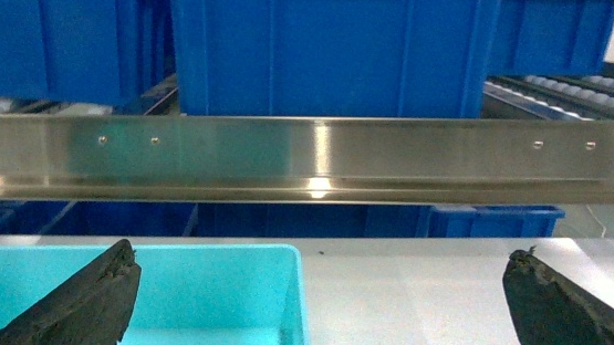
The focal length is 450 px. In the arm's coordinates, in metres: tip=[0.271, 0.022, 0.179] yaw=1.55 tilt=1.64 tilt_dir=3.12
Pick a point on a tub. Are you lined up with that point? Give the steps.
Tub: pixel (218, 325)
Where the gripper would land if lowered vertically: below the image
Offset right in the image ≈ -0.075 m
Offset up in the image ≈ 0.229 m
Image right, in the arm's axes = (cos(yaw), sin(yaw)) = (cos(1.55), sin(1.55)) = (0.021, 1.000)
Image up, in the arm's axes = (-sin(yaw), cos(yaw)) = (-1.000, 0.021)
Move = offset right · image right + offset up · image up = -0.075 · (0.021, 1.000) + 0.229 · (-1.000, 0.021) = (-0.231, -0.070) m
Goal = tip + move = (0.271, 0.022) + (-0.231, -0.070) = (0.040, -0.048) m
Length of the move = √((-0.231)² + (-0.070)²) = 0.241 m
Lined up (within 0.02 m)? 0.241 ≥ 0.02, so no
